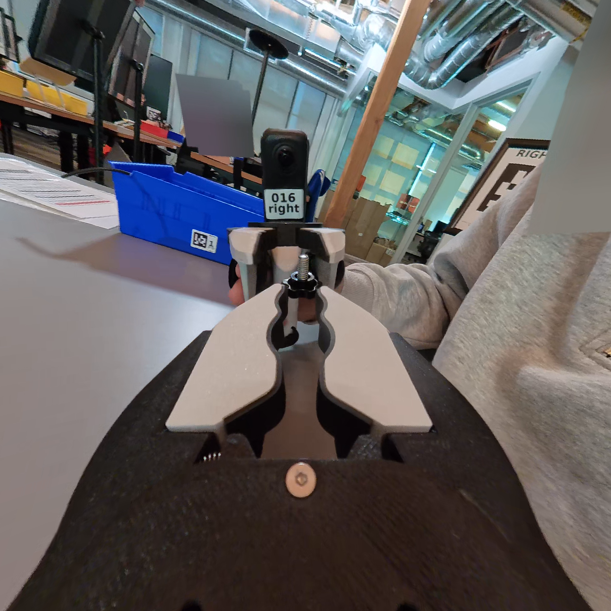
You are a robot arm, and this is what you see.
How much is the distance from the blue bin at (171, 207) to the printed sheet at (49, 191)? I need it in millimetres. No need to be exact. Return JSON.
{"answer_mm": 271}
How much is the distance from the grey table at (82, 314) to the silver threaded stud at (303, 263)? I need it in millimetres. No need to be exact. Return JSON.
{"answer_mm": 229}
How much is the distance from pixel (142, 377) to the small black star knob at (299, 287)? I need it in millimetres. No need to be exact. Return JSON.
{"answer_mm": 154}
How much is the distance from pixel (462, 102) to pixel (112, 256)? I need it in millimetres. No need to be exact. Return JSON.
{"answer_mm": 4611}
